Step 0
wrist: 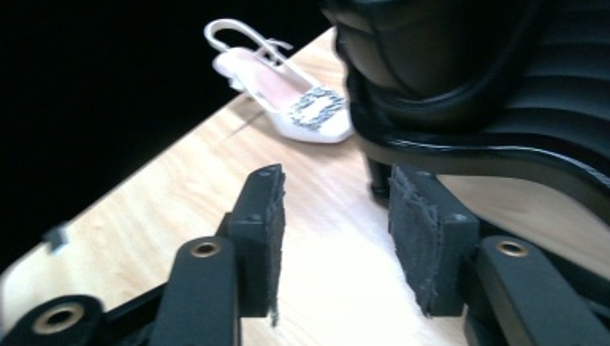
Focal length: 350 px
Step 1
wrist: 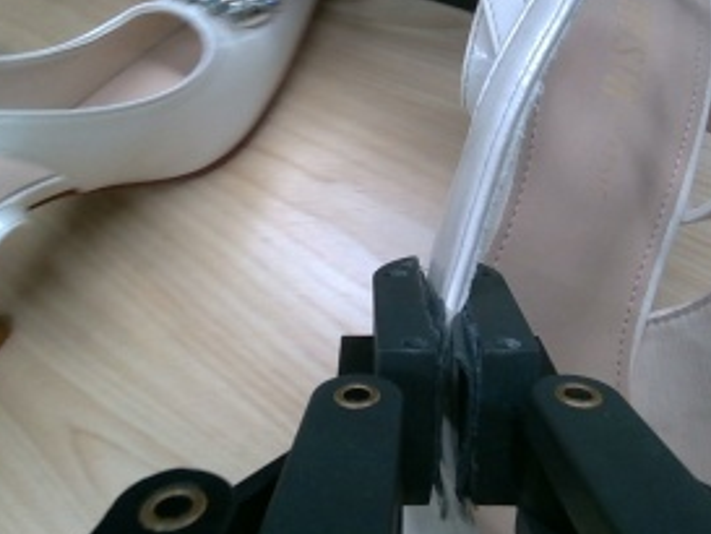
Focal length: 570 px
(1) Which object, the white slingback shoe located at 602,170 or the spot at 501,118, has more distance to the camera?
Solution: the white slingback shoe located at 602,170
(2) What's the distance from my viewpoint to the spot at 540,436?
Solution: 2.5 in
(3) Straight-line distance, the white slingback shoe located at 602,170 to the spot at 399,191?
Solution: 3.8 in
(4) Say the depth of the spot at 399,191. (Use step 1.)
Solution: 8.5 in
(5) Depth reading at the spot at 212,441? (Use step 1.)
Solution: 7.4 in
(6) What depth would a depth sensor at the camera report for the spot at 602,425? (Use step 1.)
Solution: 2.4 in
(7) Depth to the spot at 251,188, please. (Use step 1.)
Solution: 9.1 in
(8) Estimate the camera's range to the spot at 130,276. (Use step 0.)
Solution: 13.7 in
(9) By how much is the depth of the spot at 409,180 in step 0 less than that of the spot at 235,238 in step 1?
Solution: 5.1 in
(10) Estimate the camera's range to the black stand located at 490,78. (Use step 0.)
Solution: 6.8 in
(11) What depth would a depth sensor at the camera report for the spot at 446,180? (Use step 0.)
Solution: 11.7 in
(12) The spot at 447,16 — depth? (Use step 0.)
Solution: 6.1 in
